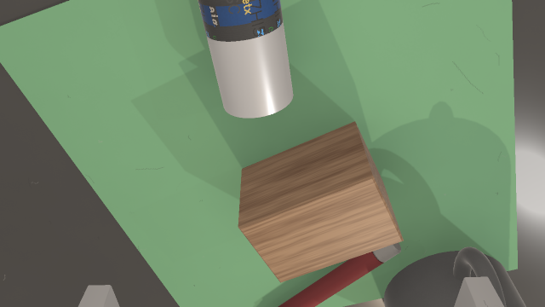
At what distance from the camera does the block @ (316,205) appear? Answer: ~0.207 meters
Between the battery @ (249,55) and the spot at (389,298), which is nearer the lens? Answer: the battery @ (249,55)
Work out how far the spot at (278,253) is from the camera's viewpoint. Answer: ~0.225 meters
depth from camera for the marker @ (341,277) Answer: ~0.291 meters
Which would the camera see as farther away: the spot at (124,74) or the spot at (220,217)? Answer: the spot at (220,217)
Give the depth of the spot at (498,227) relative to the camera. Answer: ~0.284 meters
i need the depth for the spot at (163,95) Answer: ~0.226 meters
